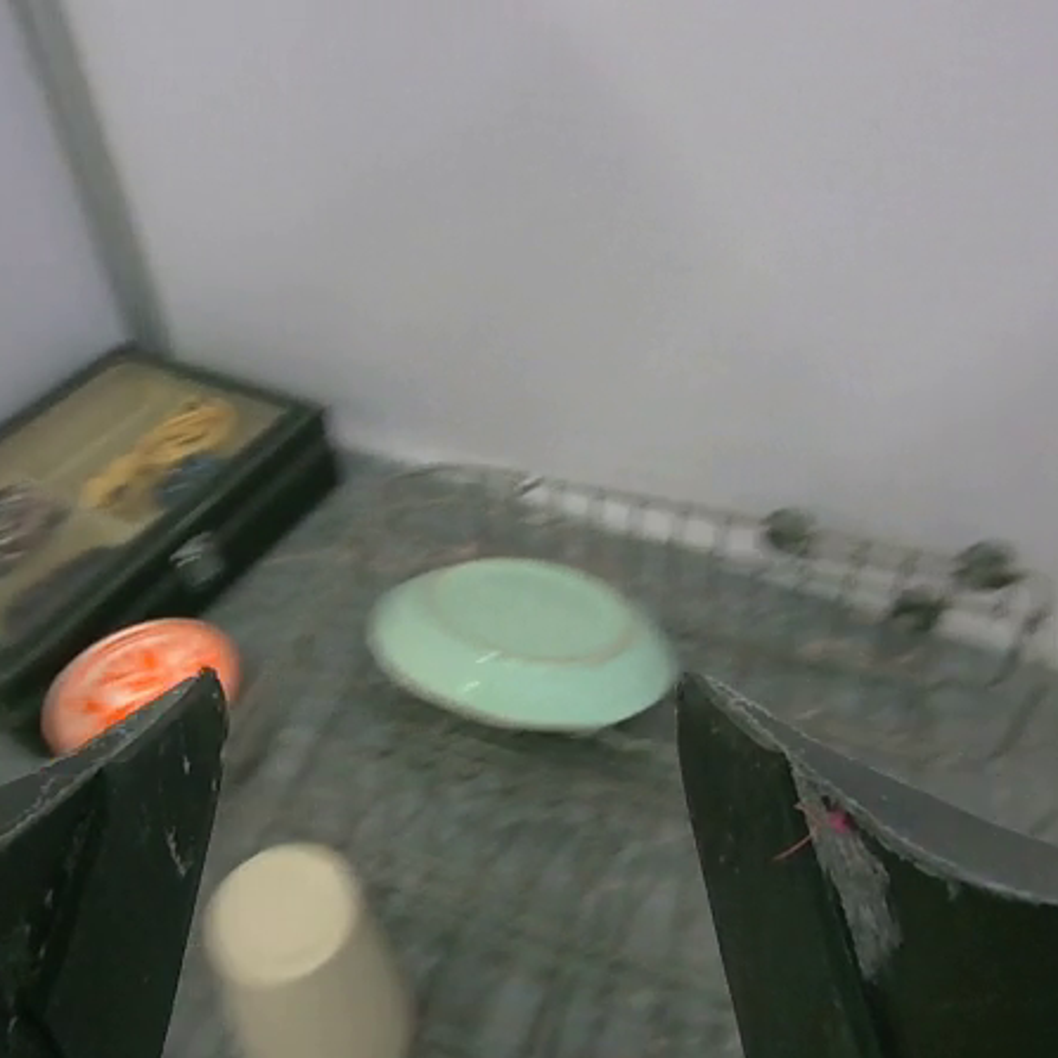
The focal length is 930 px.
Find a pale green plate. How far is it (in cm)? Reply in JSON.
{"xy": [521, 644], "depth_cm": 57.2}
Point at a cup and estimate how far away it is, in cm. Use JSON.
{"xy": [301, 957], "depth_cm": 36.8}
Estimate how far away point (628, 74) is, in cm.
54.0
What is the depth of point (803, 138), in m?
0.516
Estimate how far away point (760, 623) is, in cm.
65.7
